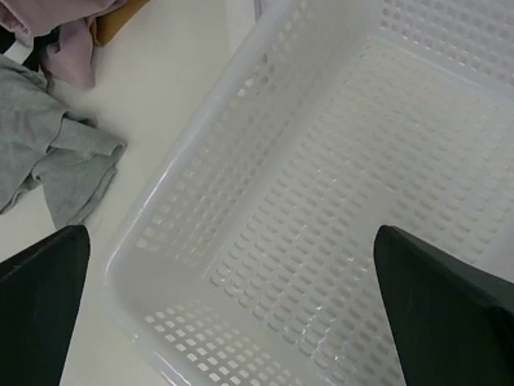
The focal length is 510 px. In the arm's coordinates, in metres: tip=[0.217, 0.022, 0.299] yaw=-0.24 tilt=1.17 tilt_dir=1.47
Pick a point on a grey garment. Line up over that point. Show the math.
Grey garment: pixel (30, 141)
Where the gripper would land: (343, 288)
Offset right in the image ≈ -0.296 m
Offset up in the image ≈ 0.149 m
Image right, in the arm's axes = (cos(yaw), sin(yaw)) = (cos(-0.24), sin(-0.24)) = (0.971, -0.238)
Image up, in the arm's axes = (-sin(yaw), cos(yaw)) = (0.238, 0.971)
Move = offset right × image right + offset up × image up = -0.296 × (0.971, -0.238) + 0.149 × (0.238, 0.971) = (-0.252, 0.215) m
New position = tip + move = (0.217, 0.022) + (-0.252, 0.215) = (-0.035, 0.237) m
Distance to move = √((-0.252)² + 0.215²) = 0.331 m
Lined up before moving (within 0.02 m)? 0.331 ≥ 0.02, so no
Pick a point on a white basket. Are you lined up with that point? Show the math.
White basket: pixel (439, 92)
Where the gripper would land: (343, 288)
Offset right in the image ≈ 0.091 m
Offset up in the image ≈ 0.158 m
Image right, in the arm's axes = (cos(yaw), sin(yaw)) = (cos(-0.24), sin(-0.24)) = (0.971, -0.238)
Image up, in the arm's axes = (-sin(yaw), cos(yaw)) = (0.238, 0.971)
Move = offset right × image right + offset up × image up = 0.091 × (0.971, -0.238) + 0.158 × (0.238, 0.971) = (0.126, 0.132) m
New position = tip + move = (0.217, 0.022) + (0.126, 0.132) = (0.343, 0.154) m
Distance to move = √(0.126² + 0.132²) = 0.182 m
Lined up (within 0.02 m)? 0.182 ≥ 0.02, so no
